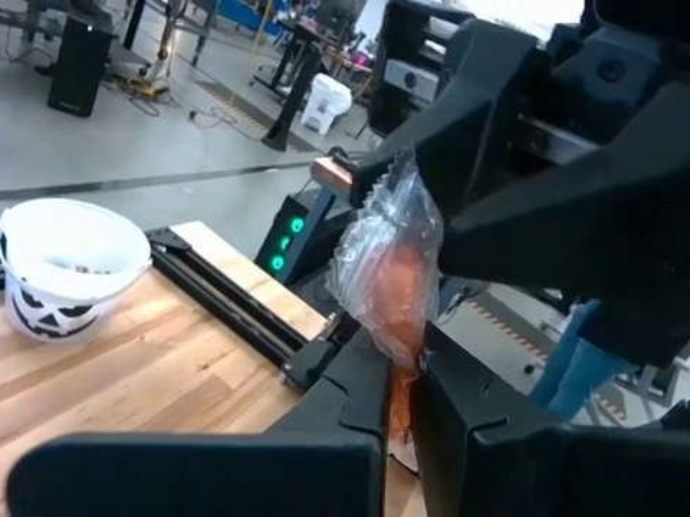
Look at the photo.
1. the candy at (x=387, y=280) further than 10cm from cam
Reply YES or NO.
NO
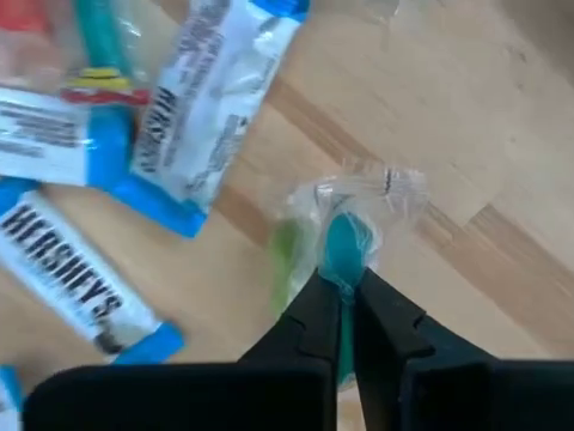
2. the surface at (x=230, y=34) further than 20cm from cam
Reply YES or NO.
NO
